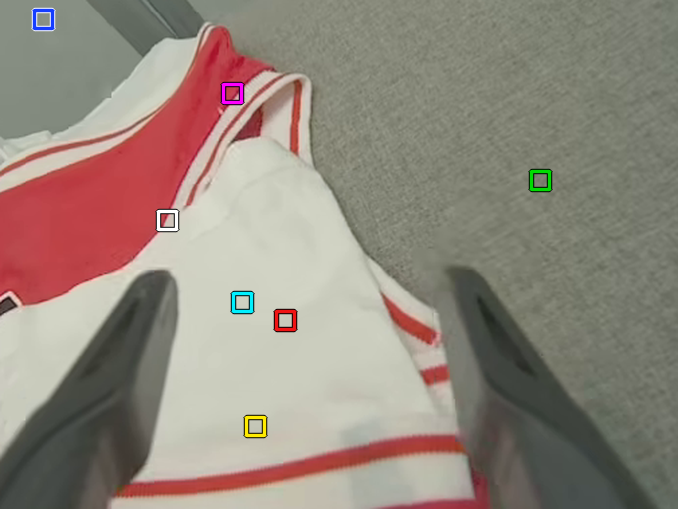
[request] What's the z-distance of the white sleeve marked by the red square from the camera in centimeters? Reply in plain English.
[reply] Roughly 17.3 cm.
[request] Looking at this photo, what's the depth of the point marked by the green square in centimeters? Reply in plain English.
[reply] Approximately 16.7 cm.
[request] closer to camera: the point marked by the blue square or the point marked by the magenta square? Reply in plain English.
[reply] It looks like the point marked by the magenta square is nearer.
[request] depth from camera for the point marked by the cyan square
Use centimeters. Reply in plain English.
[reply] It's roughly 18.4 cm from the lens.
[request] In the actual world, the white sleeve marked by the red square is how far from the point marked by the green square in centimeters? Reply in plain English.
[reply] That's roughly 7.3 cm.
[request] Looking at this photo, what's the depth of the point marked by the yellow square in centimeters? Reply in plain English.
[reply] I'd estimate 15.9 cm.
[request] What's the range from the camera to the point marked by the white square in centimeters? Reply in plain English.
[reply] Roughly 22.5 cm from the viewpoint.
